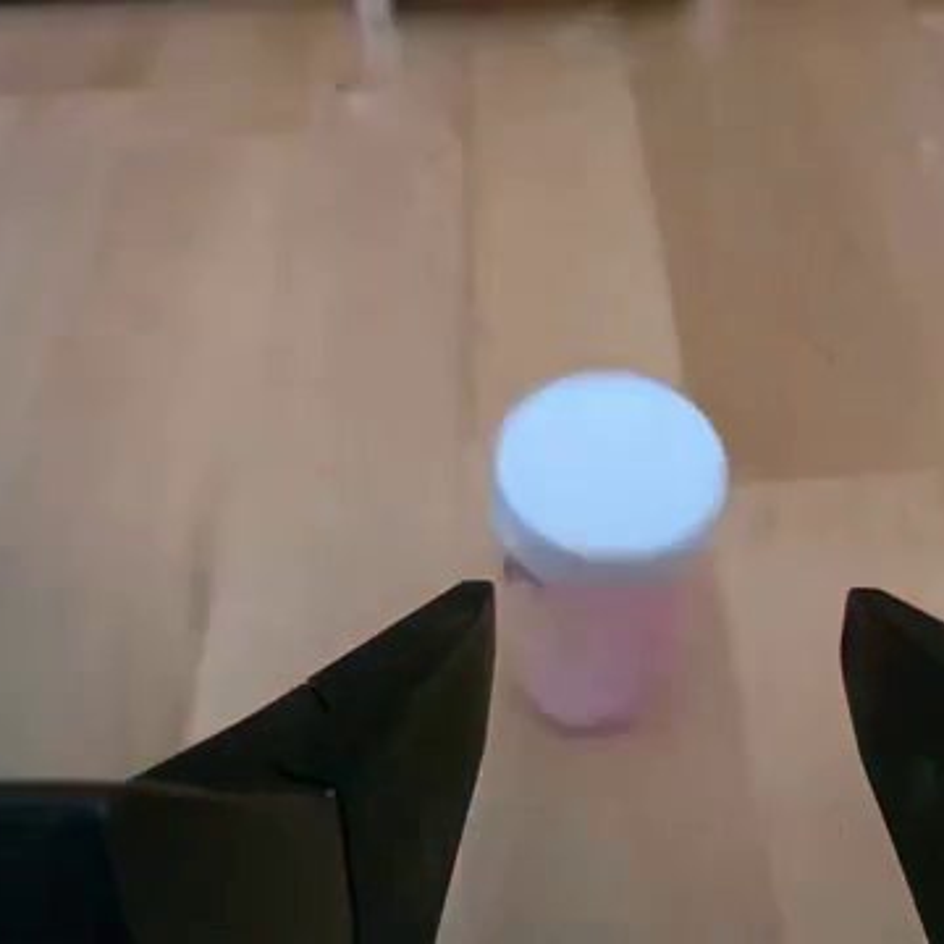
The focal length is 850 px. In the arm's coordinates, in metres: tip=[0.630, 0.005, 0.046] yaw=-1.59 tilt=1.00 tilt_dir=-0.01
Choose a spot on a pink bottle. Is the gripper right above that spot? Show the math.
Pink bottle: at (604, 546)
Spot straight below the gripper: (674, 628)
Gap right in the image: about -0.009 m
Gap up in the image: about 0.002 m
Image right, in the arm's axes = (cos(yaw), sin(yaw)) = (cos(-1.59), sin(-1.59)) = (-0.019, -1.000)
Image up, in the arm's axes = (-sin(yaw), cos(yaw)) = (1.000, -0.019)
Move = gap right * image right + gap up * image up = -0.009 * (-0.019, -1.000) + 0.002 * (1.000, -0.019) = (0.002, 0.009) m
New position = tip + move = (0.630, 0.005) + (0.002, 0.009) = (0.632, 0.014) m
Distance to move = sqrt(0.002^2 + 0.009^2) = 0.009 m
Lined up (within 0.02 m)? 0.009 < 0.02, so yes
